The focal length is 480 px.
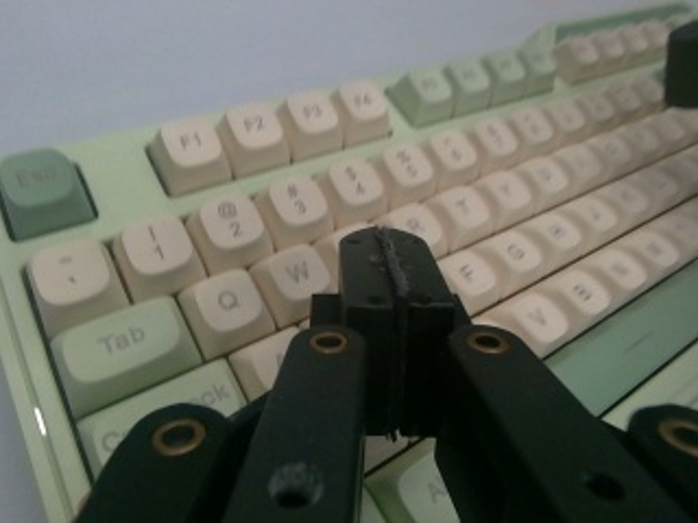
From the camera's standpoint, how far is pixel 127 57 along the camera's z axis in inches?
7.81

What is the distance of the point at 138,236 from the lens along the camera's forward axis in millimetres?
108

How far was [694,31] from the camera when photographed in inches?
5.81

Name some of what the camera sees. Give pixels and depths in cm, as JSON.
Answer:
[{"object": "keyboard", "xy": [304, 164], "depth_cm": 14.2}]

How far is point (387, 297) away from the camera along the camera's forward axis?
3.13 inches

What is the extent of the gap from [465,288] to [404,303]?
0.054 m

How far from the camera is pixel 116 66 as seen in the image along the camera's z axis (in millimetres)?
194

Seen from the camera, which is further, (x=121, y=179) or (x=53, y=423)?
(x=121, y=179)

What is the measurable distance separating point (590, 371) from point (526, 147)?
0.079 metres

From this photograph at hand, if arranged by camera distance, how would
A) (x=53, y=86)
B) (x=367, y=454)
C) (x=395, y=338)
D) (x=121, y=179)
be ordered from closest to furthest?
(x=395, y=338)
(x=367, y=454)
(x=121, y=179)
(x=53, y=86)

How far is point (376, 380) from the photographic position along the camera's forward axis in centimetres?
7.8

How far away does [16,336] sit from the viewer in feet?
0.323

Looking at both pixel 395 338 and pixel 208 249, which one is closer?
pixel 395 338

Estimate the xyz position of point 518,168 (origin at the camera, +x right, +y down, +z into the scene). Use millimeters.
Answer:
(56, -31, 159)

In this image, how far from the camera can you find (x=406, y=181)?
139mm

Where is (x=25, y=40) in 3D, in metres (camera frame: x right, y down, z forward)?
(-0.135, -0.093, 0.191)

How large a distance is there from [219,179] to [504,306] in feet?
0.278
